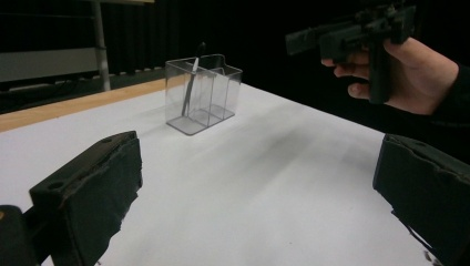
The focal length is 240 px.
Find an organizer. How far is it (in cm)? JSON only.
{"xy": [202, 92], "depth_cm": 36.0}
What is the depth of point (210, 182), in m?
0.29
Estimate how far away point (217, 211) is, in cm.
25.6
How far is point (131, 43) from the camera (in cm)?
227.2
